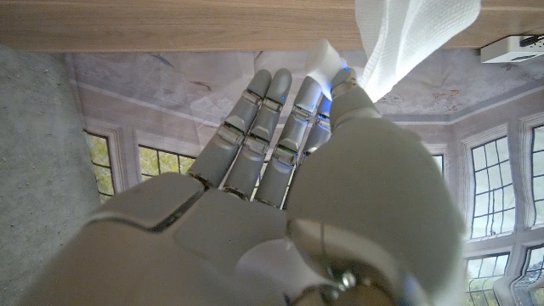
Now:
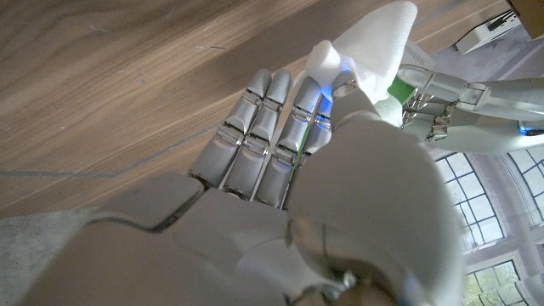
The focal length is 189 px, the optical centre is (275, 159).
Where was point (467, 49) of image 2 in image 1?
[489, 59]
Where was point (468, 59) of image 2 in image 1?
[482, 71]
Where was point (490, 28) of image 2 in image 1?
[521, 43]
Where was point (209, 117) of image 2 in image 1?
out of view
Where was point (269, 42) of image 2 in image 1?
out of view
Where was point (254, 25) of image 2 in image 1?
out of view
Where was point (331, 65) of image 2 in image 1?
moved
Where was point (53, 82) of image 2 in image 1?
out of view
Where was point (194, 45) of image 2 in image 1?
out of view
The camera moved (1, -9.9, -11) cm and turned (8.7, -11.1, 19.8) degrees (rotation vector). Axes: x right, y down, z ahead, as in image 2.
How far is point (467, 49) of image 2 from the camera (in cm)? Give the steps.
Same point in image 1: (489, 59)
Lens distortion: small, but non-square pixels can throw off triangulation
Depth by eye ≈ 62.5 cm
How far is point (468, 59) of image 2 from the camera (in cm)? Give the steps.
Same point in image 1: (482, 71)
Lens distortion: small, but non-square pixels can throw off triangulation
Depth by eye ≈ 64.4 cm
